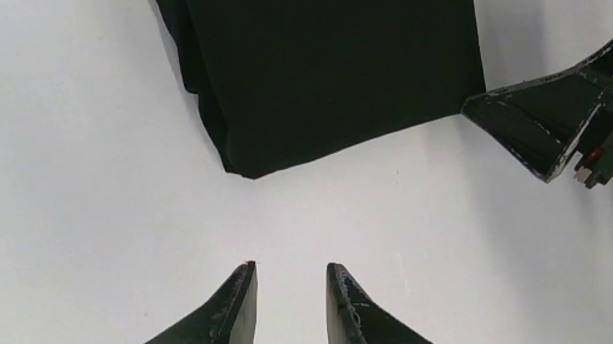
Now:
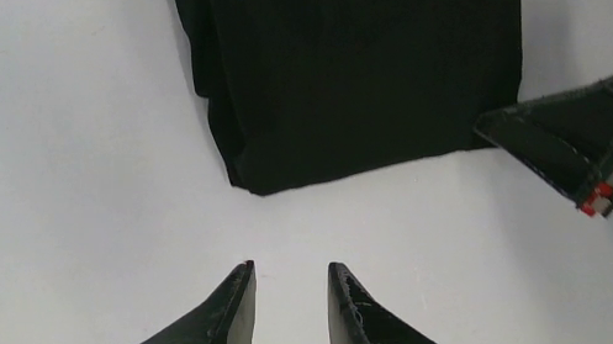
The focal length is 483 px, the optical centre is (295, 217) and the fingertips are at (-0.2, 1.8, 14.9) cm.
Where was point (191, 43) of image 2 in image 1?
[177, 45]
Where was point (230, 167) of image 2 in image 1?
[222, 154]
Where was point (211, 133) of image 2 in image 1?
[203, 125]
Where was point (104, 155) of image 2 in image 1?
[102, 149]
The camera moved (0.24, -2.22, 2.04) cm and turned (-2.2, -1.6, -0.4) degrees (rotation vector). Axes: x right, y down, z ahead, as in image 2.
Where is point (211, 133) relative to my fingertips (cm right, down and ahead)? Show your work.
Same point in image 1: (203, 125)
Lens distortion: small
Corrected for the turn = (203, 125) rotated by (2.2, 1.6, 0.4) degrees = (217, 106)
Parallax in y = 106 - 133 = -27 px
Pixels from centre = 106 - 217 = -111 px
Depth = (focal length * move down - pixels from centre * move ahead) / parallax = (483 * (-2.22) - (-111) * 2.04) / (-27) = (-1072.26 - (-226.44)) / (-27) = -845.82 / (-27) = 31.3 cm
Right of the camera = (x - centre x) * depth / focal length = (211 - 295) * 31.3 / 483 = -5.4 cm
Down from the camera = (y - centre y) * depth / focal length = (133 - 217) * 31.3 / 483 = -5.4 cm
Offset = (right, down, depth) - fingertips = (-5.4, -5.4, 31.3) - (-0.2, 1.8, 14.9) = (-5.2, -7.2, 16.4) cm
Would the fingertips close on that exact spot? no
